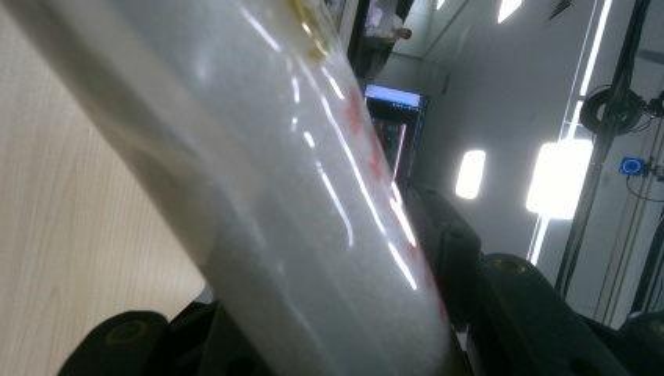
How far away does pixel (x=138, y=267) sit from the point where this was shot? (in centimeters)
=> 35.6 cm
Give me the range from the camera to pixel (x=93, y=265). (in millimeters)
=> 283 mm
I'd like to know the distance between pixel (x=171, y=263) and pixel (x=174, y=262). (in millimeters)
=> 6 mm
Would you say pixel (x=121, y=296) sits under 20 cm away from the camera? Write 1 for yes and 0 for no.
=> 0
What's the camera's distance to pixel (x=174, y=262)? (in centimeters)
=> 43.6 cm
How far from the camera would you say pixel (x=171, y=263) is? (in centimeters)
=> 43.1 cm
